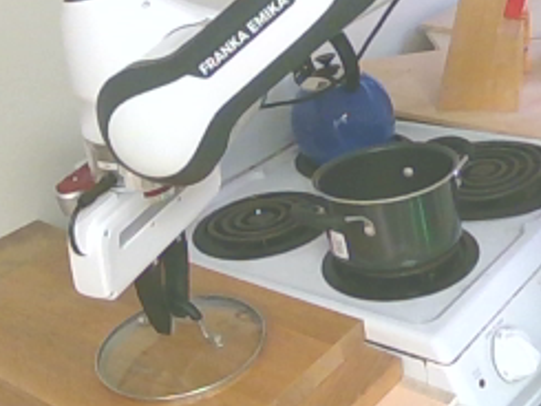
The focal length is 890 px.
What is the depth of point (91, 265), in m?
0.75
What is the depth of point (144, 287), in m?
0.84
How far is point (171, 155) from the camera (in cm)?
64.3
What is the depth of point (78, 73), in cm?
73.3
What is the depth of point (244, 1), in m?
0.61
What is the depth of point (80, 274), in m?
0.76
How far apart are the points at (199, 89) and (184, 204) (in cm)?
25.6
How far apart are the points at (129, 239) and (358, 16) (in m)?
0.31
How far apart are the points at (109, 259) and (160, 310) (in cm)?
12.1
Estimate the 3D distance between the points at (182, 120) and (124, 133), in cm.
4.5
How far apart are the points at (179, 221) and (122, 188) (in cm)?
9.1
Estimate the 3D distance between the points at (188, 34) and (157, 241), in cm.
21.6
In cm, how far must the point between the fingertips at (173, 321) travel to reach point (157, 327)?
2.0
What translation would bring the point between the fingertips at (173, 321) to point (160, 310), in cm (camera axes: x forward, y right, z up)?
-3.7, -0.4, 1.8
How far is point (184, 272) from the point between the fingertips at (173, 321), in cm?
5.3
